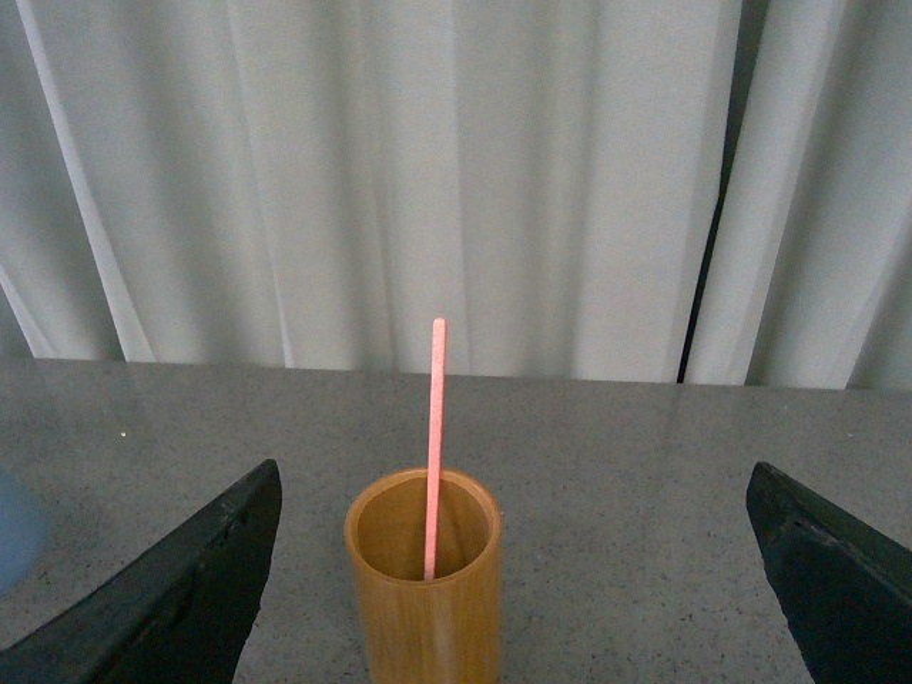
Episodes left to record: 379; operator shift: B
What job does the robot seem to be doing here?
It seems to be putting a pink stick into a brown cup or taking it out.
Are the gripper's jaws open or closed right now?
Open
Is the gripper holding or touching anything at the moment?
No, nothing
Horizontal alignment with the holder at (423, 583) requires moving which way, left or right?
left
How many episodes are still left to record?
379 episodes
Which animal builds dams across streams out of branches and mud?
The beaver
